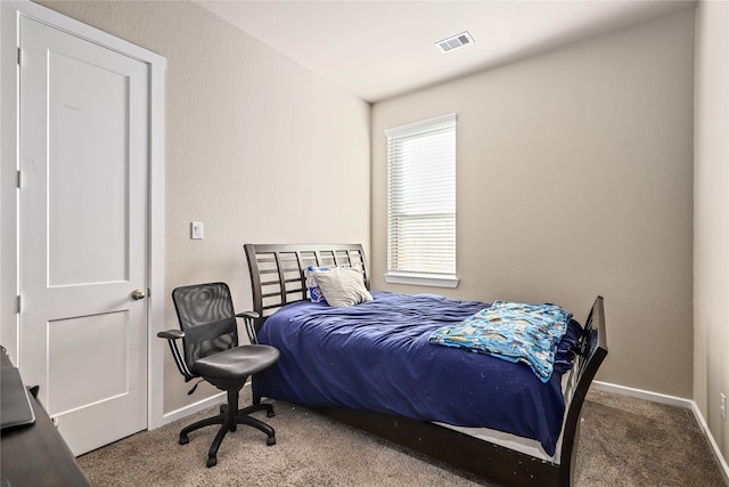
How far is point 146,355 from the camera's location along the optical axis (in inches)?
93.8

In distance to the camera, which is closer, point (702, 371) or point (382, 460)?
point (382, 460)

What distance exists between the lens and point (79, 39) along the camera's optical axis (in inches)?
82.2

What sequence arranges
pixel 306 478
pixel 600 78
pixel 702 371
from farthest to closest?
pixel 600 78 → pixel 702 371 → pixel 306 478

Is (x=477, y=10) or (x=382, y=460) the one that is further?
(x=477, y=10)

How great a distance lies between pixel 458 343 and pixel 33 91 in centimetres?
253

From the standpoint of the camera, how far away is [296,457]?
2.05 metres

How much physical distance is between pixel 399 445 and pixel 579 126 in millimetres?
2848

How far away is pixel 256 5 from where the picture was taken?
2.64m

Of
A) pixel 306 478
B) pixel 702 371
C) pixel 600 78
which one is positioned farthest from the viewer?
pixel 600 78

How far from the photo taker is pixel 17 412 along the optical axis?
906 millimetres

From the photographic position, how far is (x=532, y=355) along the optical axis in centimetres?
169

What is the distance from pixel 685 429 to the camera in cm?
238

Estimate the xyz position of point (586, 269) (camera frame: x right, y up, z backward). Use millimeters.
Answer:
(1835, -217, -3086)

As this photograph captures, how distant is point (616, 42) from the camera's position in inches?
117

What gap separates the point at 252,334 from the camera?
8.90 feet

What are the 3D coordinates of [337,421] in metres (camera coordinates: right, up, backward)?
(-0.18, -1.16, -2.44)

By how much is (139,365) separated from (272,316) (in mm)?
864

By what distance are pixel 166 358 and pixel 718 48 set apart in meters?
3.83

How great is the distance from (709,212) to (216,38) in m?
3.51

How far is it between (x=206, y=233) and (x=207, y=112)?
887 mm

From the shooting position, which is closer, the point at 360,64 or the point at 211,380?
the point at 211,380

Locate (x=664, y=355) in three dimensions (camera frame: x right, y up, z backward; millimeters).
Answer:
(2237, -832, -2777)
